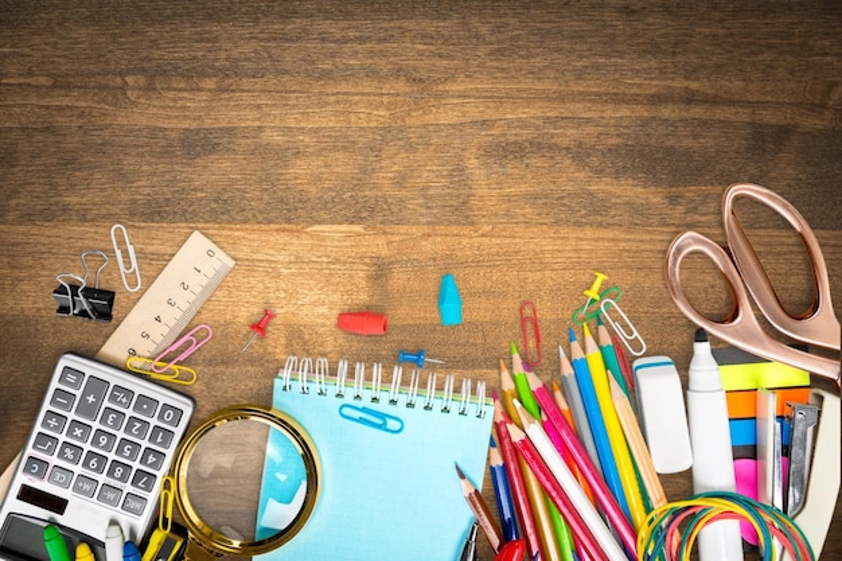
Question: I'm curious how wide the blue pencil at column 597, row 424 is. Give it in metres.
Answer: 0.007

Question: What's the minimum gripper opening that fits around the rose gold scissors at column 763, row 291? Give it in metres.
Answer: 0.065

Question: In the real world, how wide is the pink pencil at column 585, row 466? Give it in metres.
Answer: 0.007

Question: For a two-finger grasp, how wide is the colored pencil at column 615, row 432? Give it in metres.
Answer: 0.007

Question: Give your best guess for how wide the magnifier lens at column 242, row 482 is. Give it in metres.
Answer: 0.069

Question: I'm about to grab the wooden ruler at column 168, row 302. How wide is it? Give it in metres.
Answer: 0.025

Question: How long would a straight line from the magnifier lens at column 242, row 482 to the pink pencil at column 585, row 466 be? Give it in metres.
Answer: 0.164

